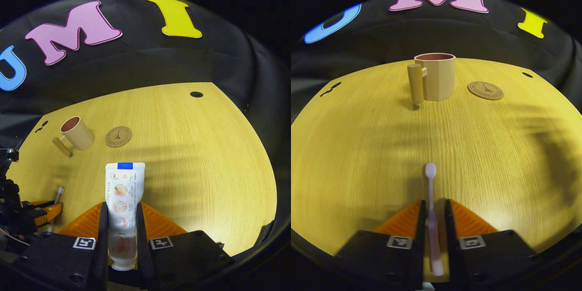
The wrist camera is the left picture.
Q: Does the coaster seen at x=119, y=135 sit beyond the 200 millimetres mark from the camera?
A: yes
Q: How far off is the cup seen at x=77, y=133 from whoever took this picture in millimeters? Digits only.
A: 348
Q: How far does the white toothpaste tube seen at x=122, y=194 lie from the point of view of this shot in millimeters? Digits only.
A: 121
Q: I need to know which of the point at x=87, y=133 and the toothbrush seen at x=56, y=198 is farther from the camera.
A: point at x=87, y=133
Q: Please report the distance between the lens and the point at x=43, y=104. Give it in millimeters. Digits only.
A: 585
